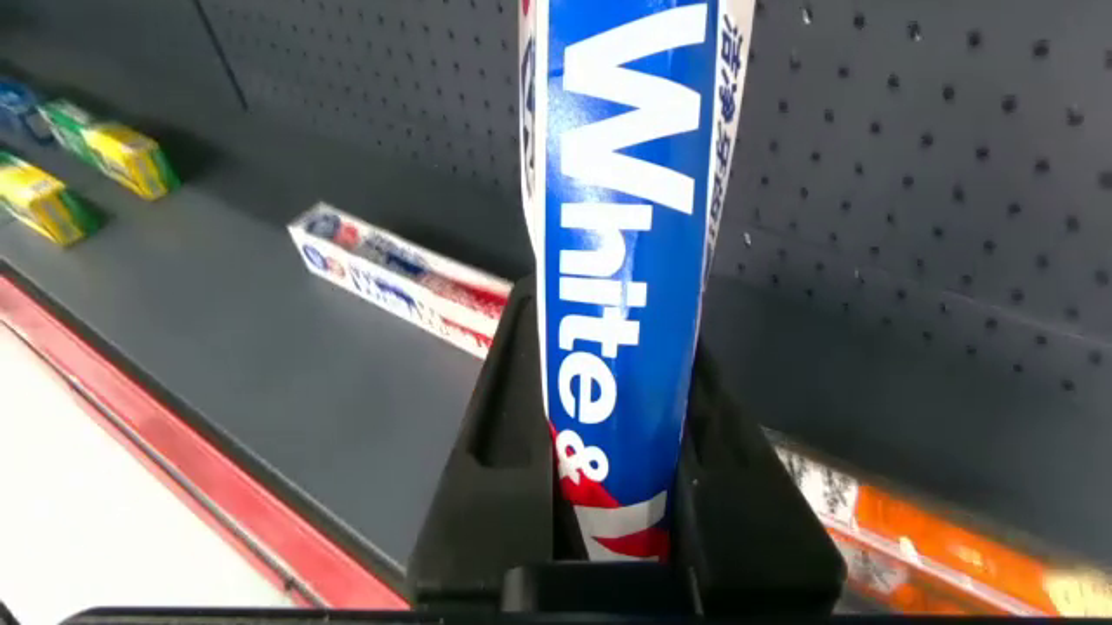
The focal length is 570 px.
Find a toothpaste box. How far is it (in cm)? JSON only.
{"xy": [426, 287], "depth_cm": 35.6}
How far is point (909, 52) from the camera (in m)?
0.257
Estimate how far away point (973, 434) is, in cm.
31.0
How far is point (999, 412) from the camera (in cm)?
31.8
